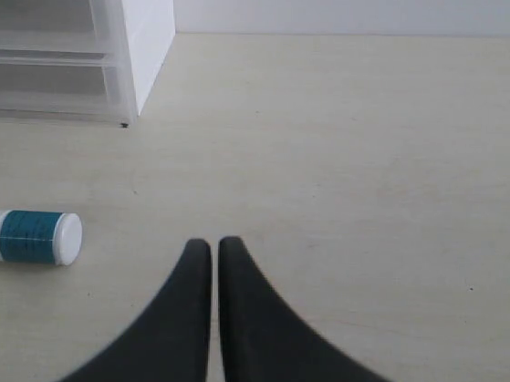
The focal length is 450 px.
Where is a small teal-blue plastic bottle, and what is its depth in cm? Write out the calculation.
Location: (23, 238)
Edges: (21, 262), (24, 210)
Apparent span = sqrt((24 - 21)^2 + (262 - 210)^2) = 52 px
Physical span ≈ 3.6 cm
Depth = focal length * physical span / apparent span = 450 * 3.6 / 52 = 31.2 cm
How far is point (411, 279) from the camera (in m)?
0.313
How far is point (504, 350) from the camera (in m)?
0.270
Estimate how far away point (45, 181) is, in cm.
40.4
